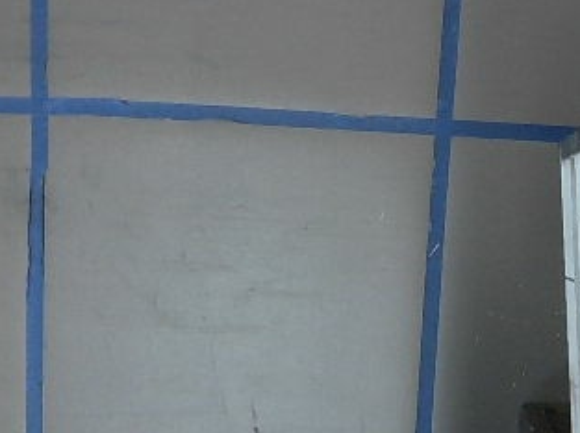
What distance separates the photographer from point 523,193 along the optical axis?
0.500 meters

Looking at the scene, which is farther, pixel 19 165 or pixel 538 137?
pixel 19 165

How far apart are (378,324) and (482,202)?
96 millimetres

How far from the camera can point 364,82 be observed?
510 mm

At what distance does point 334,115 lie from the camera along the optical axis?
0.514 meters

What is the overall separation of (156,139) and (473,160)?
0.187 meters

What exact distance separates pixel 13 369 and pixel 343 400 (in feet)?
0.661

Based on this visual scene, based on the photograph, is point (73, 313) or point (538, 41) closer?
point (538, 41)

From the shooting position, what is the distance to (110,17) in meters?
0.529

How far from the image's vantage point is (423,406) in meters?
0.517

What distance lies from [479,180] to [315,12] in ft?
0.447

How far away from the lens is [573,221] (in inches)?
14.86

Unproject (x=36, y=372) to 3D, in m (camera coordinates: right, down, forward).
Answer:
(-0.153, 0.096, 0.550)

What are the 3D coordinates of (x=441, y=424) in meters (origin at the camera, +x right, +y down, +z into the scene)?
(0.092, 0.127, 0.516)

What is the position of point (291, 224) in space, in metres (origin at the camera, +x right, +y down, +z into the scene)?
(0.001, 0.005, 0.521)

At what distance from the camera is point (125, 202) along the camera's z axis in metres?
0.535

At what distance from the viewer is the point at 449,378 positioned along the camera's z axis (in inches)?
20.20

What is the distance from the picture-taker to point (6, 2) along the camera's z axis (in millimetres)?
537

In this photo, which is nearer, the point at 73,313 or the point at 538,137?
the point at 538,137

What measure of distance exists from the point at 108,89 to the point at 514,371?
29.3cm

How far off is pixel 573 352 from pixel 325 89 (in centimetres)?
21.7
